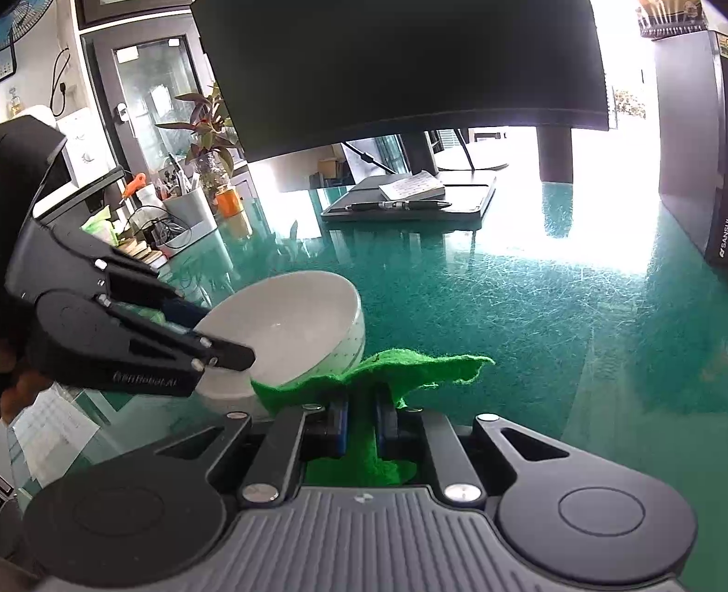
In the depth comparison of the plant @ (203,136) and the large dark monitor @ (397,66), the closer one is the large dark monitor.
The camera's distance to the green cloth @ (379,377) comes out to one hundred twenty-two millimetres.
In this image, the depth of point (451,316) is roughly two hundred forty-six millimetres.
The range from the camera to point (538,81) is two hundred seventy-two millimetres.
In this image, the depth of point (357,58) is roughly three hundred forty-eight millimetres.
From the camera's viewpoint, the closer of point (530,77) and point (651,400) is point (651,400).
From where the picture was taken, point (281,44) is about three hundred sixty-nine millimetres away.
